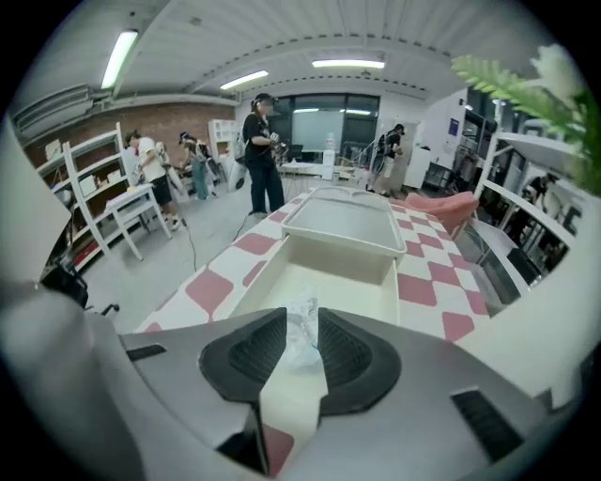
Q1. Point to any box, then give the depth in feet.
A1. (340, 262), 0.8 feet

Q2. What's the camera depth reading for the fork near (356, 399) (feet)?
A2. No fork in view, so I can't say.

